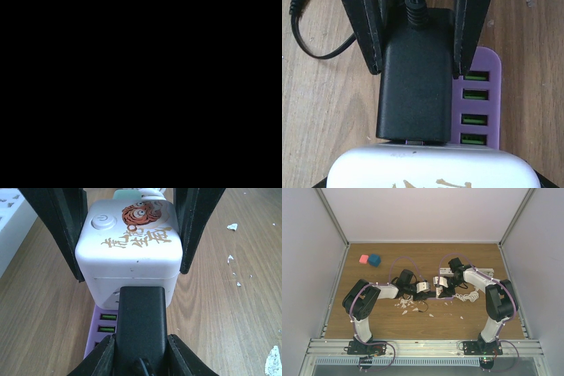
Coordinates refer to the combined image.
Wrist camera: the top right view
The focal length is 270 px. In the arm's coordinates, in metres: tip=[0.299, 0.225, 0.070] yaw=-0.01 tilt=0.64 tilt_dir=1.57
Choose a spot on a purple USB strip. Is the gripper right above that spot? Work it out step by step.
Purple USB strip: at (479, 101)
Going straight down, the gripper lands at: (430, 186)
Gap right in the image ≈ 0.024 m
Gap up in the image ≈ 0.035 m
Image right, in the arm's axes = (cos(yaw), sin(yaw)) = (cos(-0.01), sin(-0.01)) = (1.000, -0.010)
Image up, in the arm's axes = (-sin(yaw), cos(yaw)) = (0.010, 1.000)
Move = gap right × image right + gap up × image up = 0.024 × (1.000, -0.010) + 0.035 × (0.010, 1.000) = (0.024, 0.035) m
Target = tip + move = (0.299, 0.225) + (0.024, 0.035) = (0.323, 0.260) m
Distance to move = √(0.024² + 0.035²) = 0.042 m
Lined up (within 0.02 m)? 0.042 ≥ 0.02, so no
